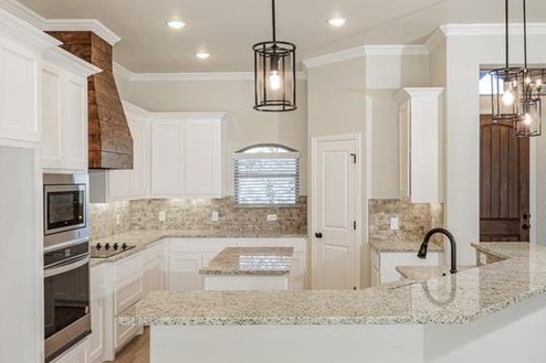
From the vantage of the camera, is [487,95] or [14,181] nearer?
[14,181]

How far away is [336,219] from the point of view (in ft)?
17.7

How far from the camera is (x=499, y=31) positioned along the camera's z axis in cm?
428

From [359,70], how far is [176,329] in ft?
13.1

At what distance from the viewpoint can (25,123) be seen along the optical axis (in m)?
2.90

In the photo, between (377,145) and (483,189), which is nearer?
(377,145)

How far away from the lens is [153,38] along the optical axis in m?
4.90

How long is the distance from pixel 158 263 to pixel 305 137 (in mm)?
2462

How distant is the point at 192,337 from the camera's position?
189cm

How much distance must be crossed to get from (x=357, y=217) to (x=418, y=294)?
124 inches

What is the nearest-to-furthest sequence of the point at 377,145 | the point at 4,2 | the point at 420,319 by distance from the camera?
the point at 420,319 < the point at 4,2 < the point at 377,145

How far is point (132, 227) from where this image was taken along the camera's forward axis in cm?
633

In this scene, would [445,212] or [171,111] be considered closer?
[445,212]

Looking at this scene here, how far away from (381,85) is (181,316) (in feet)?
13.2

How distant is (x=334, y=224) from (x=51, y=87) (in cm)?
325

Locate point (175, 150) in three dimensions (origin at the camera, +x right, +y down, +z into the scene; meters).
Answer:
(-1.22, -0.39, 6.11)

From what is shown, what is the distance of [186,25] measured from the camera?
452 centimetres

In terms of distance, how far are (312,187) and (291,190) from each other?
2.53ft

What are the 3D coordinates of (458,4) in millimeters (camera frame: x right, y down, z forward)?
(1523, -1446, 3838)

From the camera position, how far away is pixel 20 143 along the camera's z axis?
2.86 m

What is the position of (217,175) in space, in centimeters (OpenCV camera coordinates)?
(-69, -6, 606)

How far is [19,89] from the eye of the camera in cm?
285

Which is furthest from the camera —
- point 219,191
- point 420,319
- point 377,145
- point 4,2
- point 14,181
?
point 219,191
